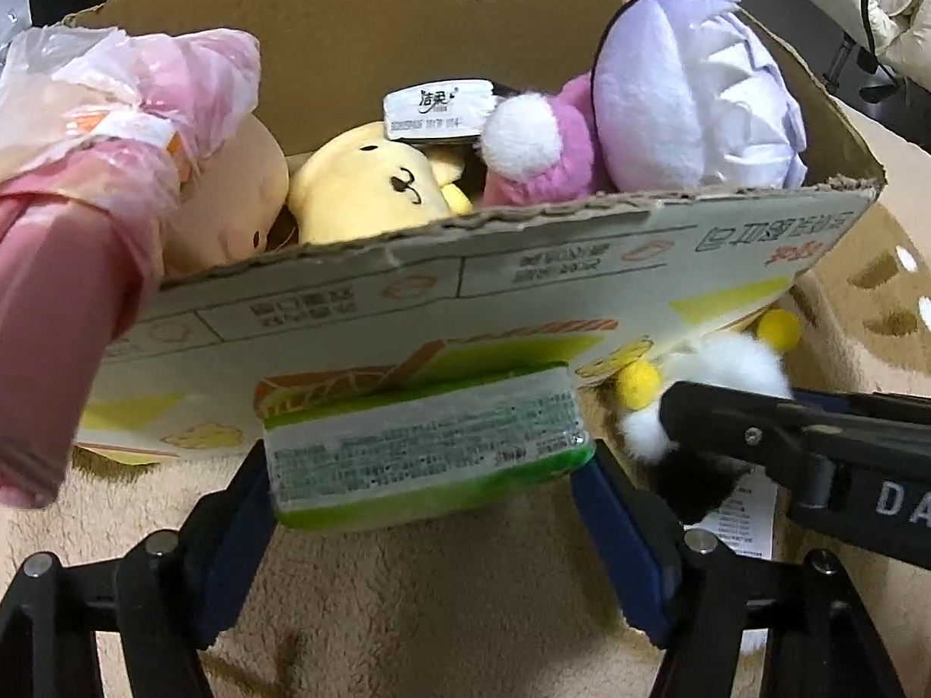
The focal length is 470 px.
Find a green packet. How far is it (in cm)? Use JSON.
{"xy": [435, 450], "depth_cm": 10.0}
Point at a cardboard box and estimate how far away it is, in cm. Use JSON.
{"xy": [354, 14], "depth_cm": 15.1}
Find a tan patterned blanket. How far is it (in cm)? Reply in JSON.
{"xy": [447, 667], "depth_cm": 11.7}
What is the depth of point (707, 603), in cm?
5.4
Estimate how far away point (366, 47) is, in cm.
16.6
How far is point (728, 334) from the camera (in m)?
0.13
